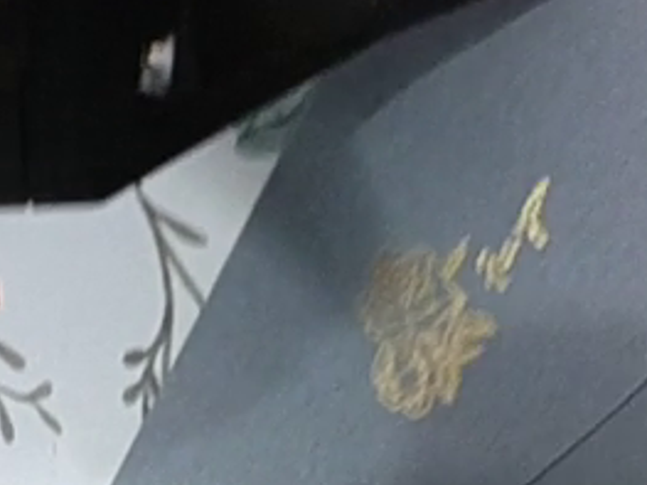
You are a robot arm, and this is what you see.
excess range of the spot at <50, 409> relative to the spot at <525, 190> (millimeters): 22
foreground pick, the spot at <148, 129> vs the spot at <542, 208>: spot at <148, 129>
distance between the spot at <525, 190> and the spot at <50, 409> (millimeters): 82
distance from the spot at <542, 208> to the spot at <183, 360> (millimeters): 57
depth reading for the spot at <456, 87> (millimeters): 114
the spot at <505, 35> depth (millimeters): 112
